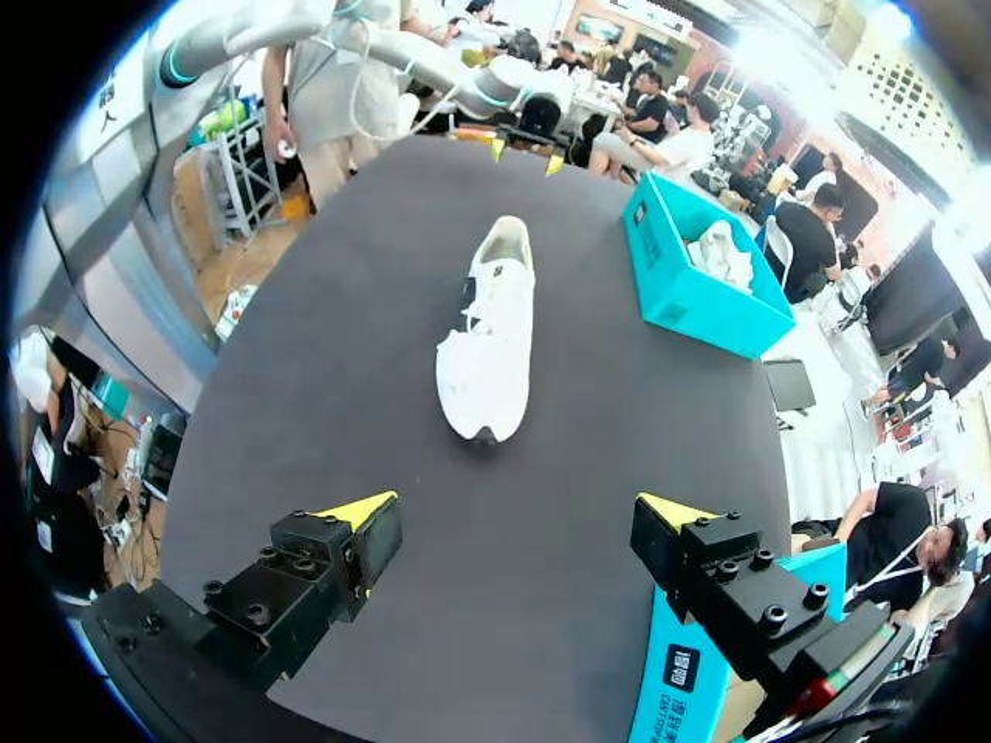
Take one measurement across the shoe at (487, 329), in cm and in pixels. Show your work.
Physical size ≈ 9.0 cm
Edge pixels: (455, 328), (532, 332)
Size in pixels = √((532 − 455)² + (332 − 328)²) = 77 px
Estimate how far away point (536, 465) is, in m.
0.368
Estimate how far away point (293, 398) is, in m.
0.333
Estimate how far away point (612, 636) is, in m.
0.281
